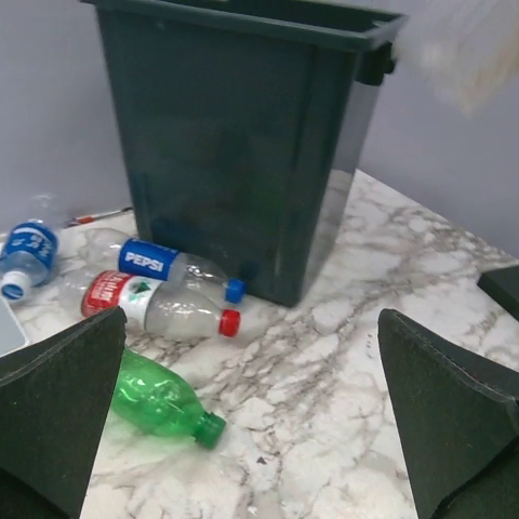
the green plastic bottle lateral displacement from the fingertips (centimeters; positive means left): 10.3
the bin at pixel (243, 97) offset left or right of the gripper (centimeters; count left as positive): 1.9
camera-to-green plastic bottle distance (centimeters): 39.3
